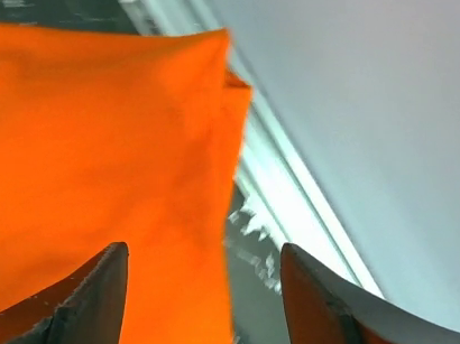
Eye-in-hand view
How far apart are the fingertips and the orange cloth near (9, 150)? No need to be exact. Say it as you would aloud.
thirteen centimetres
